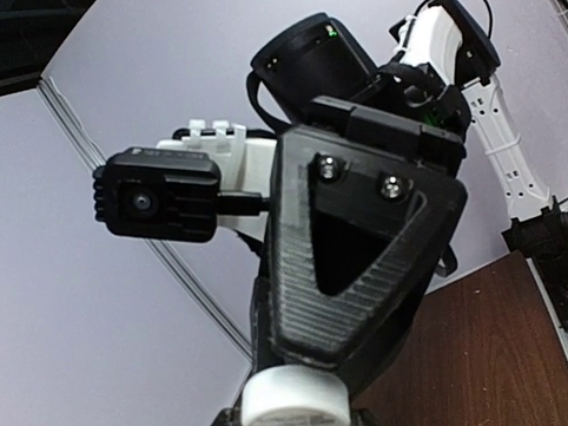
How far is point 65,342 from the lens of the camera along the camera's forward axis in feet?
2.192

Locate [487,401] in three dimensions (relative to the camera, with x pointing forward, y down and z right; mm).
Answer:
(440, 250, 271)

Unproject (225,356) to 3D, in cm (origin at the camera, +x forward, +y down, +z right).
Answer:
(97.2, 37.0, -15.2)

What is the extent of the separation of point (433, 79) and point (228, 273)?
802 mm

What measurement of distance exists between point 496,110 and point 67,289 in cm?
82.8

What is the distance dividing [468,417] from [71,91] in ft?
3.537

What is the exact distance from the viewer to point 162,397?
768mm

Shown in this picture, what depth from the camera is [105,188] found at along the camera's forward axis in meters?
0.154

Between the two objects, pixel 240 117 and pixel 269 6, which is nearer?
pixel 269 6

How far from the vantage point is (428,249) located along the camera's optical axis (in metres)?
0.101

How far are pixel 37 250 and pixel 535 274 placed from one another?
3.133 feet

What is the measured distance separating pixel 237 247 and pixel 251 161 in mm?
777

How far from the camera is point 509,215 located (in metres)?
0.479

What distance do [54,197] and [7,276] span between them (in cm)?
23.7

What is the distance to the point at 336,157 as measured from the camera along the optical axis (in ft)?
0.411

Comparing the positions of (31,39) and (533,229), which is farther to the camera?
(31,39)

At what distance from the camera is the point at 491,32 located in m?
0.586

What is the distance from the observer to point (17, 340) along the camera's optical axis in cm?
59.3

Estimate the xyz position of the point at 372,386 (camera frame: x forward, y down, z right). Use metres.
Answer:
(0.627, 0.297, 0.153)

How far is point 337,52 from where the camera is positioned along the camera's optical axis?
0.202 meters

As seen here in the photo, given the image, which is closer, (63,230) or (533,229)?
(533,229)

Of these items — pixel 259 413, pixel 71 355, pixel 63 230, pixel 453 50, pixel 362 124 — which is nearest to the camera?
pixel 259 413

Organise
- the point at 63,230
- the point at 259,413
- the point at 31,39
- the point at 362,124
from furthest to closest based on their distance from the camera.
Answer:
the point at 31,39 > the point at 63,230 > the point at 362,124 > the point at 259,413
